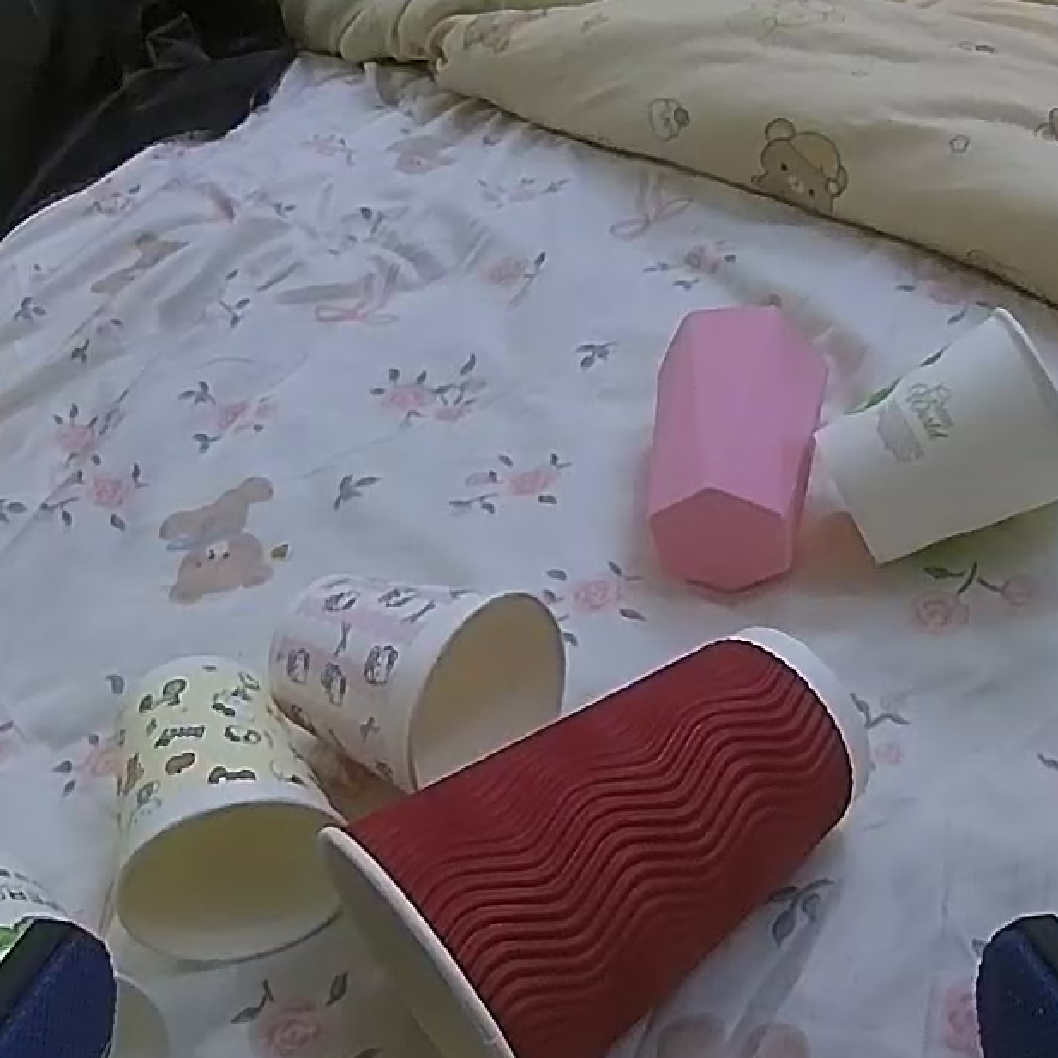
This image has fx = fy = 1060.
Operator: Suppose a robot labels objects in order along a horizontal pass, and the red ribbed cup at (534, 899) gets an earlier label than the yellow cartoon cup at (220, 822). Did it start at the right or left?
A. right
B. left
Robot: A
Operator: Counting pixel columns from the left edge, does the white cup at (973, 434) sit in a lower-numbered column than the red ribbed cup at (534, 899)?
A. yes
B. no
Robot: B
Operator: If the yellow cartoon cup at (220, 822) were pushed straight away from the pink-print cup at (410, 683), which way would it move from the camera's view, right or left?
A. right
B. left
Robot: B
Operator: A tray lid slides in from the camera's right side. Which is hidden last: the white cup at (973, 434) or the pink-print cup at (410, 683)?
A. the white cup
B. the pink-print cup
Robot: B
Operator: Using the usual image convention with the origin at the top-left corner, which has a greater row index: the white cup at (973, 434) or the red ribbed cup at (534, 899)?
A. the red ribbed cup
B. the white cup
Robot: A
